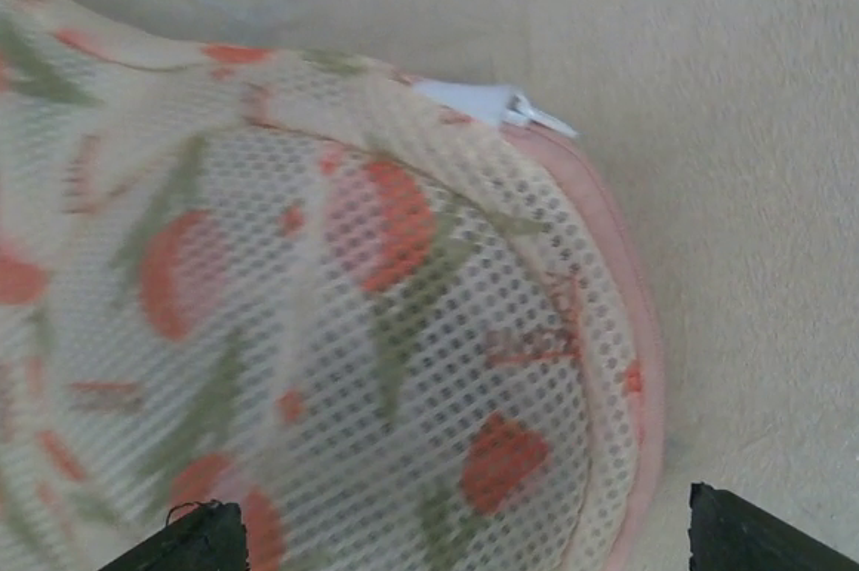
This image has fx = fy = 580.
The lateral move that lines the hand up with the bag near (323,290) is 1 inch left.
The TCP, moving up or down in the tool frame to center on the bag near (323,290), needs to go 1 inch up.
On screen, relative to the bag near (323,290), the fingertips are lower.
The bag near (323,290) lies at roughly 5 inches from the camera.
